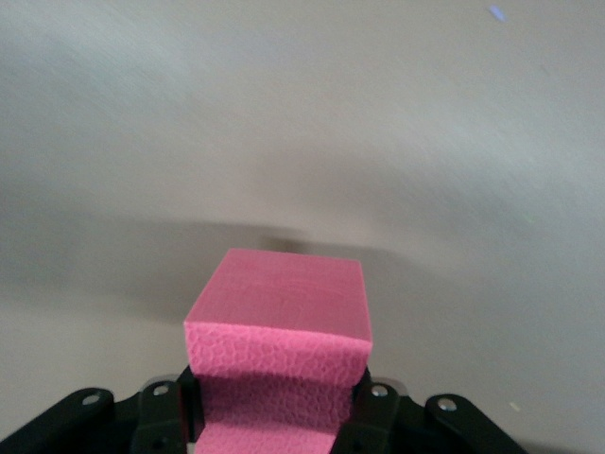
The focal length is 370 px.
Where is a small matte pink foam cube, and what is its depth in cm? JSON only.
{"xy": [280, 314], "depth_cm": 12.0}
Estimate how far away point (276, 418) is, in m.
0.128
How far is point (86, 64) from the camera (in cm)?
18.2
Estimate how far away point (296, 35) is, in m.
0.183
